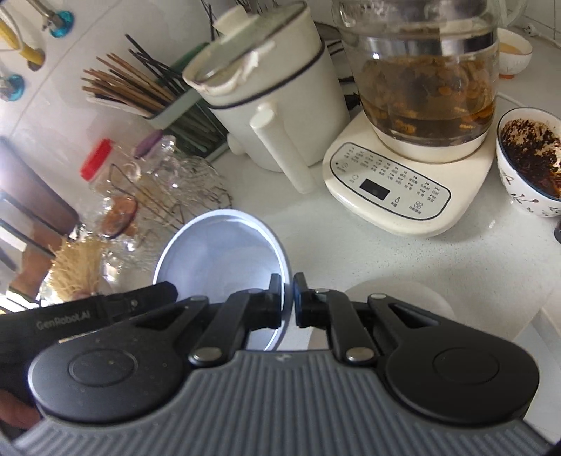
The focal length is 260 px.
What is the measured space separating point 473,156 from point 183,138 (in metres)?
0.431

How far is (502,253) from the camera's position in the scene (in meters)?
0.188

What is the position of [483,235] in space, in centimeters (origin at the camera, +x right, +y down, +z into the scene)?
(20.4, 2.2, 20.7)

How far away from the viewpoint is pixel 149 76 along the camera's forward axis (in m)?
0.360

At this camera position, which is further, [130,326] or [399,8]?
[399,8]

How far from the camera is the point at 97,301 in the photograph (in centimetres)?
11.4

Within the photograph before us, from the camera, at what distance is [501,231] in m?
0.198

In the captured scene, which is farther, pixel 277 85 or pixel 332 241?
pixel 332 241

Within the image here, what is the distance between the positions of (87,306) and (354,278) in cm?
23.2

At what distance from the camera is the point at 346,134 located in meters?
0.307

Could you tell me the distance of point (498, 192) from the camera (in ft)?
0.706

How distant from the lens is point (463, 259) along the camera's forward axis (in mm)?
208

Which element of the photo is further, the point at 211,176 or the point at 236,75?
the point at 211,176

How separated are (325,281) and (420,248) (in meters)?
0.105

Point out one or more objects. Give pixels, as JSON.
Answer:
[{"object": "glass kettle", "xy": [426, 77]}]

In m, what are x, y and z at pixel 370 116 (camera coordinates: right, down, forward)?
(0.092, -0.104, 0.252)

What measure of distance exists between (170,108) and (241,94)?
185mm

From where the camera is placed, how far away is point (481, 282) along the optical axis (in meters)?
0.188
